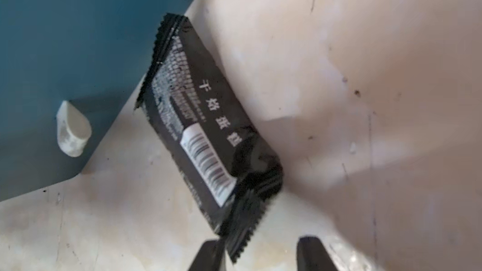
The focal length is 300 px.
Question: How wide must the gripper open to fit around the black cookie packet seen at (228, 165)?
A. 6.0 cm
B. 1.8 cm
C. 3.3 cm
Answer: C. 3.3 cm

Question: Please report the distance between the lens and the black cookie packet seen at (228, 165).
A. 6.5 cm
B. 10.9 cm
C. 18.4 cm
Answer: B. 10.9 cm

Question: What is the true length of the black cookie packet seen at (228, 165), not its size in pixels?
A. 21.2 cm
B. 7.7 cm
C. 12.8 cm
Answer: B. 7.7 cm

